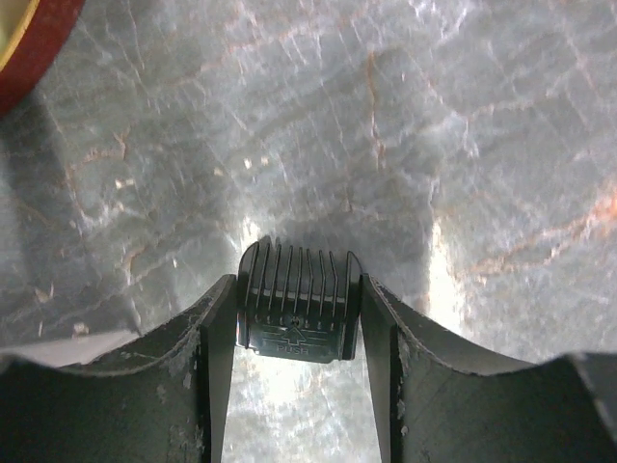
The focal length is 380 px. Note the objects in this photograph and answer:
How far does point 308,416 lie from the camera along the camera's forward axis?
0.548 feet

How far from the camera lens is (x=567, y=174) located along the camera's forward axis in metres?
0.133

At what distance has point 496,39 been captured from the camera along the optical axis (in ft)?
0.427

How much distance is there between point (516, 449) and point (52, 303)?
0.203m

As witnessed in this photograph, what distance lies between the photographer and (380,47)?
5.41 inches

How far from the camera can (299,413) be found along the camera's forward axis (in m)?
0.168

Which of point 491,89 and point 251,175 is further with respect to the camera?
point 251,175

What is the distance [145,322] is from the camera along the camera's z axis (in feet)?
0.573

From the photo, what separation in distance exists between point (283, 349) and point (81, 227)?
0.360ft

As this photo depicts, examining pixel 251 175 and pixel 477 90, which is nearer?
pixel 477 90

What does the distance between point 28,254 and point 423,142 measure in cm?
18.8

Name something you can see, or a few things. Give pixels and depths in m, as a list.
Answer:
- small black plastic comb guard (300, 304): 0.140 m
- red round dish (43, 43): 0.148 m

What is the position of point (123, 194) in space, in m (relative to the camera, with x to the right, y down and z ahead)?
(-0.081, -0.017, 0.166)

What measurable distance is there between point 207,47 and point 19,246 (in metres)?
0.132

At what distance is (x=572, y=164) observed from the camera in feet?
0.434

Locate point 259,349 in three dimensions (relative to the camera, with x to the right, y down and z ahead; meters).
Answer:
(-0.018, 0.046, 0.147)

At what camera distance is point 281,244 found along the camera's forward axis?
6.14 inches
